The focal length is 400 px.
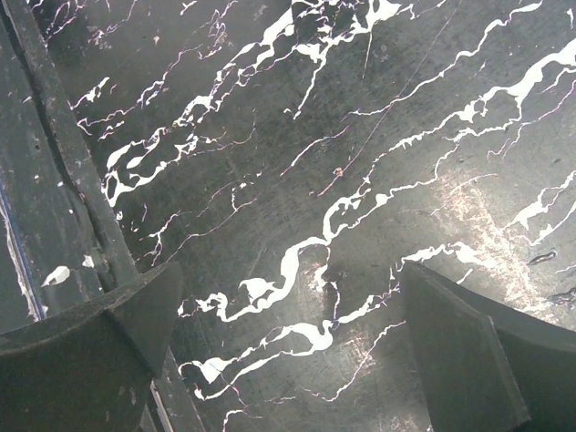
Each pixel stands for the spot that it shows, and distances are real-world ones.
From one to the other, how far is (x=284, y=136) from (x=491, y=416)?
0.211 metres

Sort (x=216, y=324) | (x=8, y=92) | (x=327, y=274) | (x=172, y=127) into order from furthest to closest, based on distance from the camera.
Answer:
(x=8, y=92) → (x=172, y=127) → (x=216, y=324) → (x=327, y=274)

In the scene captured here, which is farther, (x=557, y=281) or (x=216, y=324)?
(x=216, y=324)

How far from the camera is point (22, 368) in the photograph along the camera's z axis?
0.207ft

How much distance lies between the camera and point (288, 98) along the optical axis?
0.266 m

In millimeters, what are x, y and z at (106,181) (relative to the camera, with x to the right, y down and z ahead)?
(-143, -27, 313)

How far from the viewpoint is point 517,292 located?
20.5 centimetres

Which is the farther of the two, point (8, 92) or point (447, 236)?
point (8, 92)

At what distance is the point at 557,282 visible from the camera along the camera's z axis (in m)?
0.199

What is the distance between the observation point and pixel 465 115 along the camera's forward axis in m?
0.225

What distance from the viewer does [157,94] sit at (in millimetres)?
306

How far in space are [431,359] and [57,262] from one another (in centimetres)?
31.1

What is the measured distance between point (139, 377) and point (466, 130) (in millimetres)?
206

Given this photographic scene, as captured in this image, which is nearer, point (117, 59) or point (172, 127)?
point (172, 127)

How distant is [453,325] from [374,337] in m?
0.136

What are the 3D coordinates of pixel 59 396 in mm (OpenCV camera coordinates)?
(-42, 34, 73)

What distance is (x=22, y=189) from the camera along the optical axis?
13.72 inches

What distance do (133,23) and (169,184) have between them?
14.4cm

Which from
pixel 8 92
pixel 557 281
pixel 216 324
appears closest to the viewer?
pixel 557 281

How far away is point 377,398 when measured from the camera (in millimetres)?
223

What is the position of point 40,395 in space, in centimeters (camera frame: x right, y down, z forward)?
(-4.2, 3.1, 6.8)

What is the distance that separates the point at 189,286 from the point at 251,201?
2.90 inches

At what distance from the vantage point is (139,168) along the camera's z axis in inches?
11.94
